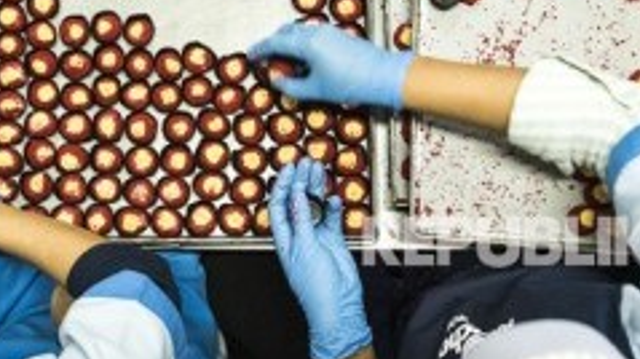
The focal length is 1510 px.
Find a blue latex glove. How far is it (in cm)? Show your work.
Location: (320, 263)
Opposite edges: (290, 167), (346, 357)
Size in pixels = sqrt((346 - 290)**2 + (357 - 167)**2) = 198 px
Actual size ~ 20.6 cm
Distance = focal length * actual size / size in pixels = 1510 * 20.6 / 198 = 157.1 cm
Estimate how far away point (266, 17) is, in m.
1.670
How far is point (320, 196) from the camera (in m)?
1.592
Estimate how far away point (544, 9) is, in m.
1.619
